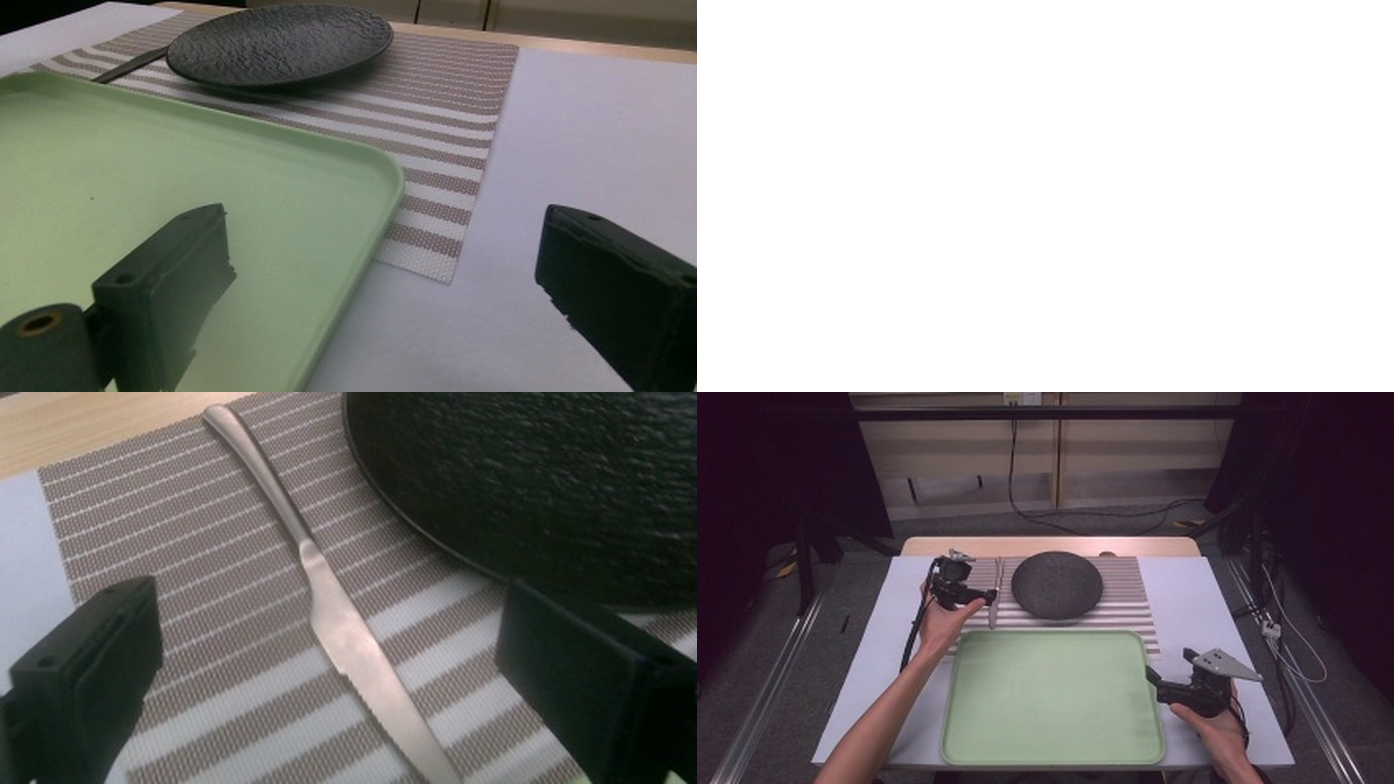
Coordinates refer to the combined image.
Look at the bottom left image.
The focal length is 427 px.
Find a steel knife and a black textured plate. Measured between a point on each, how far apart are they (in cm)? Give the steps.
Steel knife: pixel (333, 610), depth ≈ 18.0 cm
Black textured plate: pixel (547, 443), depth ≈ 21.3 cm
Difference in the image plane ≈ 13.8 cm
Depth difference = 21.3 - 18.0 = 3.3 cm
Straight-line distance = √(difference in the image plane² + depth difference²) = √(13.8² + 3.3²) = 14.2 cm
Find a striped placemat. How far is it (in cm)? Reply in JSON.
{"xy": [197, 592], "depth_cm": 18.7}
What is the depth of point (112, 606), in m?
0.08
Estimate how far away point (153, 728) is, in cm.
16.0
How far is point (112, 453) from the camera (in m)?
0.23
